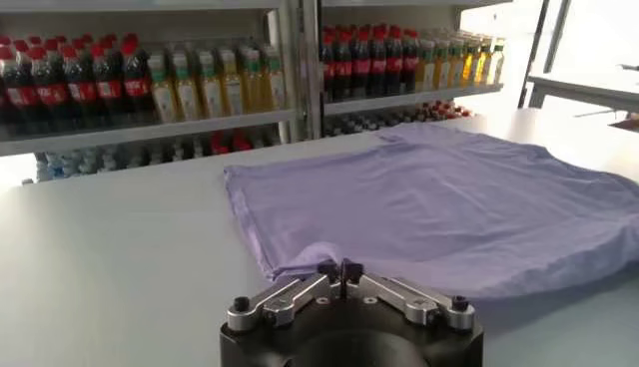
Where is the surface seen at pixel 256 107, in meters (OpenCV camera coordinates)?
(-0.220, -0.284, 1.144)

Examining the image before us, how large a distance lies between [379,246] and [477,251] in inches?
4.22

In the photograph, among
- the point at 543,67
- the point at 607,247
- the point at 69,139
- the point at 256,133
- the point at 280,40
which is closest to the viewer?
the point at 607,247

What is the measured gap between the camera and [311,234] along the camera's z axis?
0.403 m

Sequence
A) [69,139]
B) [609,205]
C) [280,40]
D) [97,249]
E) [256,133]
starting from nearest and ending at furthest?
[97,249] → [609,205] → [69,139] → [280,40] → [256,133]

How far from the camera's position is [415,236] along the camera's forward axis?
0.394m

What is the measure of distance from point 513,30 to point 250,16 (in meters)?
1.291

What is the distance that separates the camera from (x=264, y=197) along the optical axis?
1.584ft

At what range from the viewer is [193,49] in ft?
3.700

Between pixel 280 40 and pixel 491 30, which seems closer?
pixel 280 40

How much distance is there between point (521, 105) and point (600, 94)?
334 mm

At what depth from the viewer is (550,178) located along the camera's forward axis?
1.704ft

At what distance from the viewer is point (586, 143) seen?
658 mm

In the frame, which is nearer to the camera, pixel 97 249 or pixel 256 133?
pixel 97 249

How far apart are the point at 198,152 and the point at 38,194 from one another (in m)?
0.737

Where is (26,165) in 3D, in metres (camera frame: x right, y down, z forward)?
(-1.105, -0.090, 1.230)

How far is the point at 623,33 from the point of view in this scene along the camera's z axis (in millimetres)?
2070

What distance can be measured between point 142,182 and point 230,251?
0.835ft

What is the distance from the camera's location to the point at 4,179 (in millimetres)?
1245

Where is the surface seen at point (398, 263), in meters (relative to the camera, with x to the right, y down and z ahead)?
(0.084, 0.079, 0.348)

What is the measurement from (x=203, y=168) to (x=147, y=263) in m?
0.243

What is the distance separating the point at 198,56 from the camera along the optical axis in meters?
1.047

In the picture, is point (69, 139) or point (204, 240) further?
point (69, 139)
